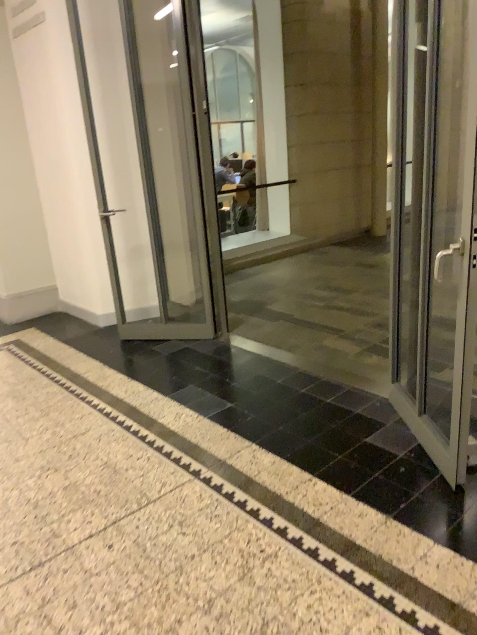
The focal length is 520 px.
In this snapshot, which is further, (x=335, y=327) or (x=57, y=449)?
(x=335, y=327)

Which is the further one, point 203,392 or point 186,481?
point 203,392

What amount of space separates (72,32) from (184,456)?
119 inches

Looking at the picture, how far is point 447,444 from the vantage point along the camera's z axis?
2316 millimetres

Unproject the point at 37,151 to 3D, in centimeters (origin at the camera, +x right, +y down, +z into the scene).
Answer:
(-179, -143, 470)

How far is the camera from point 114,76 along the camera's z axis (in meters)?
4.20

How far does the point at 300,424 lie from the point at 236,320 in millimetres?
1822

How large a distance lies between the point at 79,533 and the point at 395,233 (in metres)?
2.02

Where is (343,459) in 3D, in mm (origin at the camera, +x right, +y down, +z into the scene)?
(504, 711, 2508)

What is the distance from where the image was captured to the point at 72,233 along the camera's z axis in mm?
4762

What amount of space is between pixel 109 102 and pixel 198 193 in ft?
3.62

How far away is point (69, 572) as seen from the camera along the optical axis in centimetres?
195

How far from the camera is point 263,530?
2088 millimetres

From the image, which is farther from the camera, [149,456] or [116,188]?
[116,188]

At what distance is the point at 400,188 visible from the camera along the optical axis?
2.61m

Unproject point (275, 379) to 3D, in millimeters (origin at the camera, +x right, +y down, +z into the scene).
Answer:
(249, 448, 3400)

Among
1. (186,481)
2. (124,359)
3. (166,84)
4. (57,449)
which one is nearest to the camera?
(186,481)

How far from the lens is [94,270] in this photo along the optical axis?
4.64m

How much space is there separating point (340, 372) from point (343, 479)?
3.71 feet

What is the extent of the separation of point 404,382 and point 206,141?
2.30 meters

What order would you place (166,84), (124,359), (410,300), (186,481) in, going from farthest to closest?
(166,84) → (124,359) → (410,300) → (186,481)

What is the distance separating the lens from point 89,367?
12.6 feet

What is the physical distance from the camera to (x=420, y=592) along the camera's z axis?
1745 mm
